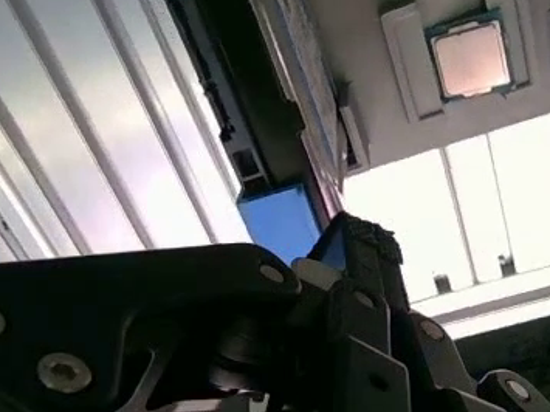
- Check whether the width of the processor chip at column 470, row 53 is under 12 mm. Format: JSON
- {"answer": false}
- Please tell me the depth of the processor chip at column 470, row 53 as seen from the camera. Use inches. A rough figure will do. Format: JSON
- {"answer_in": 11}
